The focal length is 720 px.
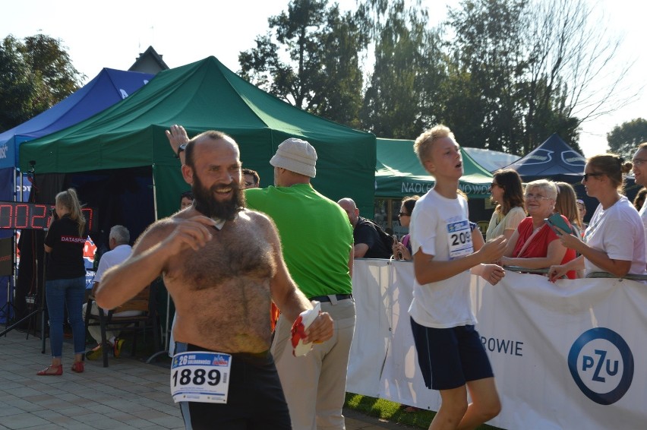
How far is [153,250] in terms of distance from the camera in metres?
2.54

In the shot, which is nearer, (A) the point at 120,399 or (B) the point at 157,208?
(A) the point at 120,399

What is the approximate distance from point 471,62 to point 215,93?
38.2m

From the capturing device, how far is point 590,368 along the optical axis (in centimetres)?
477

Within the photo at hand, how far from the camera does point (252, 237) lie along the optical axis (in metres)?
2.87

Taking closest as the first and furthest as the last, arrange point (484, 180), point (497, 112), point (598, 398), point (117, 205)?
point (598, 398) → point (117, 205) → point (484, 180) → point (497, 112)

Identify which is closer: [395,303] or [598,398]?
[598,398]

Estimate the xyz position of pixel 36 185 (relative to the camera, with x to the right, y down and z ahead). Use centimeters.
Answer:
(-430, -44, 1080)

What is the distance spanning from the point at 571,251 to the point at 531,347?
0.81m

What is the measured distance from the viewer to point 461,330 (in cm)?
397

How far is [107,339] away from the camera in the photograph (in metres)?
9.45

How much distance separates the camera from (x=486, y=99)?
46.2 meters

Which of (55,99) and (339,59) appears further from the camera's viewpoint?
(339,59)

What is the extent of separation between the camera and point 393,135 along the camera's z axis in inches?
1996

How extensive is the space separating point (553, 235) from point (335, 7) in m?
47.0

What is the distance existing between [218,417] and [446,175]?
1967 millimetres

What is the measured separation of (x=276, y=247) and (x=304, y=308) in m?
0.29

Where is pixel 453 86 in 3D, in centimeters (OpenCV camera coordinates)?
(856, -841, 4747)

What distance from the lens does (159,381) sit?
25.6 feet

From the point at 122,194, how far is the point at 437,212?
870cm

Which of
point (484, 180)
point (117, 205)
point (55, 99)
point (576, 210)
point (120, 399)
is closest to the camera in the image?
point (576, 210)

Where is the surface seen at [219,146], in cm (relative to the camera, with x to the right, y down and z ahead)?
(-40, -27, 280)

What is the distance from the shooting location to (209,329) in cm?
272
